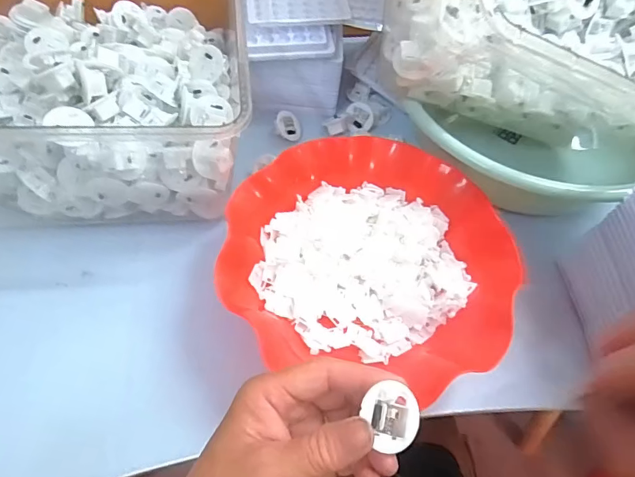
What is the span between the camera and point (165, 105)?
357 mm

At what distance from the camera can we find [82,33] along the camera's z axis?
407 millimetres

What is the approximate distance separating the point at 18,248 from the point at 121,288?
0.094 metres

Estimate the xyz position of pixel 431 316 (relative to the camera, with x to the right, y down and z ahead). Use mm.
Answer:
(94, 65, 364)

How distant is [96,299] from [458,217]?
0.318m

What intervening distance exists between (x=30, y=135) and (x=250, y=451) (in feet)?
0.986

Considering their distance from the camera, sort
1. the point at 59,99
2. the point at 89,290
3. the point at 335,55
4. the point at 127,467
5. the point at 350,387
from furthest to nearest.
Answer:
the point at 335,55 → the point at 89,290 → the point at 59,99 → the point at 127,467 → the point at 350,387

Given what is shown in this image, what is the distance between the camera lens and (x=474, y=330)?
1.157ft

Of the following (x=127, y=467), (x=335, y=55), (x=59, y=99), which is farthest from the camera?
(x=335, y=55)

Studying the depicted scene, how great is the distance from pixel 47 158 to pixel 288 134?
22.3 cm

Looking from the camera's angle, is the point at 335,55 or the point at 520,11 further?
the point at 335,55

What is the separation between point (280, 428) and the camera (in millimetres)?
225

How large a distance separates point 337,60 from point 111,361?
0.345 meters

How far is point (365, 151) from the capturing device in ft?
1.303

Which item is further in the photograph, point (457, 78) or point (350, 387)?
point (457, 78)

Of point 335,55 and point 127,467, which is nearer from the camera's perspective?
point 127,467

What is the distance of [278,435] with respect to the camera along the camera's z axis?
0.223 metres

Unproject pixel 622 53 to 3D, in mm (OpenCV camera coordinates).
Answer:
(263, -160, 381)

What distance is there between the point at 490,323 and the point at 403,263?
0.083 meters

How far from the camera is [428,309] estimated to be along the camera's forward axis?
36.5cm

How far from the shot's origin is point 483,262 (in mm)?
370

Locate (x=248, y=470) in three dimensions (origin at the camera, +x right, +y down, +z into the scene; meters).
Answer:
(-0.032, 0.107, 0.203)

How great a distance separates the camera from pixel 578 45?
0.393 m
